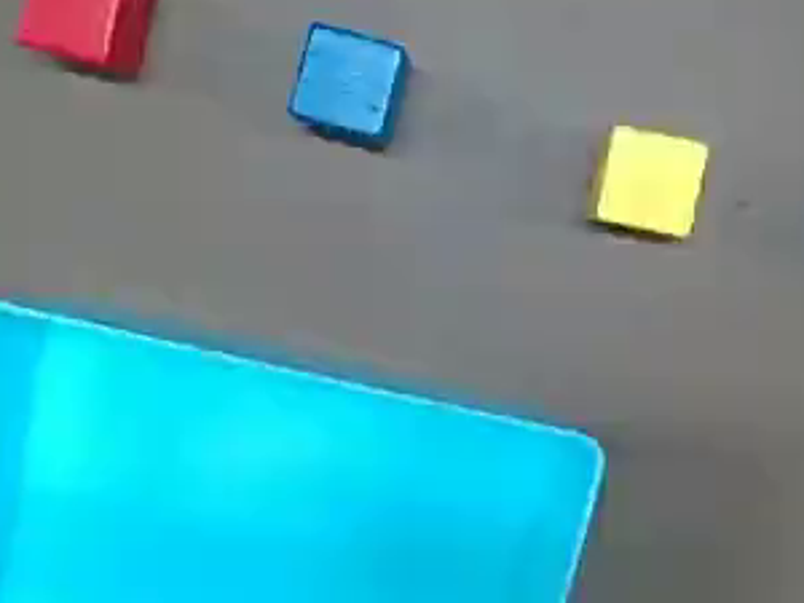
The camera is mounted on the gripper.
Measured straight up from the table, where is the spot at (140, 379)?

~0 millimetres

